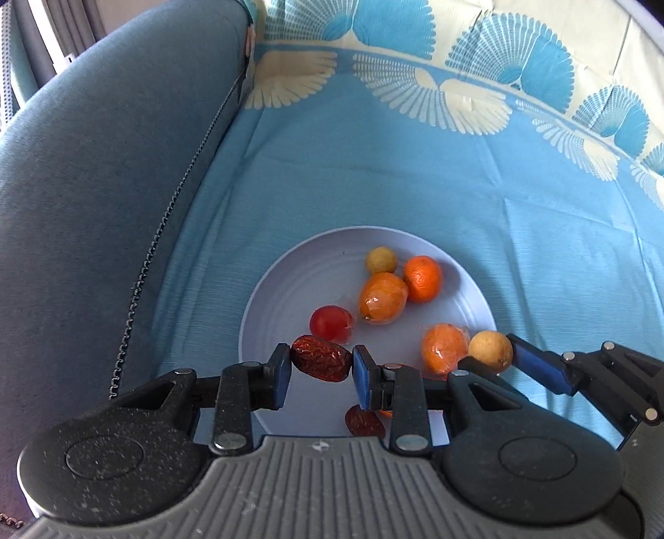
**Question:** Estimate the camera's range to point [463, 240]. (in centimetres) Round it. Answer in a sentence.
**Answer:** The range from the camera to point [463, 240] is 28 centimetres.

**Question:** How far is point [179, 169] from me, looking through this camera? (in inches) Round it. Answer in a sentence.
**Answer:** Relative to the camera, point [179, 169] sits at a depth of 10 inches.

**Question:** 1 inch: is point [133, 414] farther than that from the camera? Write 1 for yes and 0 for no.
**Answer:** 1

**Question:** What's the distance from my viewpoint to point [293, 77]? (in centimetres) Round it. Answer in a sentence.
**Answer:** From the viewpoint of this photo, point [293, 77] is 39 centimetres away.

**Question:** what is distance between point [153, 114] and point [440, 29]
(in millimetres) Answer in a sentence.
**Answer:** Measured in 3D, the distance from point [153, 114] to point [440, 29] is 426 millimetres.

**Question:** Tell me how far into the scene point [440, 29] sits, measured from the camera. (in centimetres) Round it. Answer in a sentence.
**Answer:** In camera coordinates, point [440, 29] has a depth of 34 centimetres.

